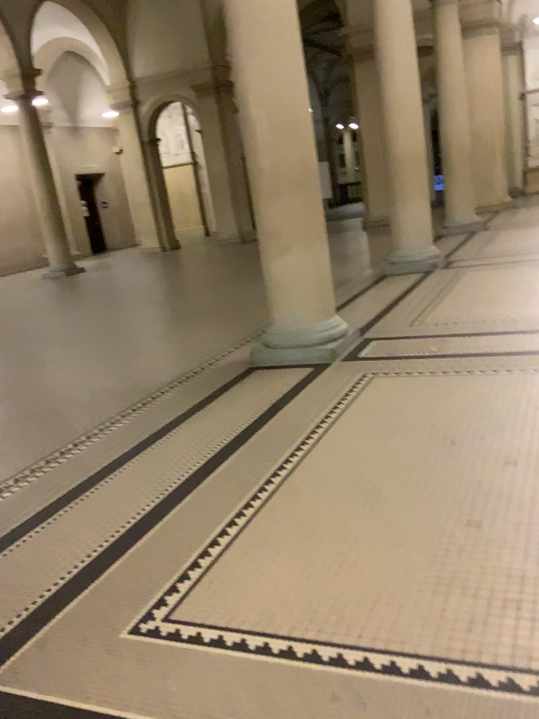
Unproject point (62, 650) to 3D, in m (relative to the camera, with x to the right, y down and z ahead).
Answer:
(-0.66, 0.93, 2.22)

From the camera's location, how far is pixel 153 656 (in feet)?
6.95

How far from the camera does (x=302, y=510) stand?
2.89 meters

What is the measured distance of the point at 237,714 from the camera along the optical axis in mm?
1828

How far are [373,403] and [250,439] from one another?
78 cm

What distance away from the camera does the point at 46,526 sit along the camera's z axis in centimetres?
312

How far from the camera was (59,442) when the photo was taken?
427 centimetres

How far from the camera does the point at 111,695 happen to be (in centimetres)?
198

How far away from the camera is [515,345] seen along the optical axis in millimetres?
4680

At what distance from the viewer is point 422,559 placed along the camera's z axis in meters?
2.40

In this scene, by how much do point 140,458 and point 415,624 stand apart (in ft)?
6.84

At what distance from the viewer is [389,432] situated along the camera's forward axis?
3.58 m

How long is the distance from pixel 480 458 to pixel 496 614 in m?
1.15

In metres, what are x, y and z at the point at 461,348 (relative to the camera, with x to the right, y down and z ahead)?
(1.35, -0.07, 4.83)

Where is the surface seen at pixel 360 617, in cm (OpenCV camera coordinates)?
(29, 81, 214)

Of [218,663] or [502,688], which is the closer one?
[502,688]

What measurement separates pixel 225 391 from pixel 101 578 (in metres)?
2.29

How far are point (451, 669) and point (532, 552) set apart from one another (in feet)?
2.15

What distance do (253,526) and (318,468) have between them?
57 centimetres
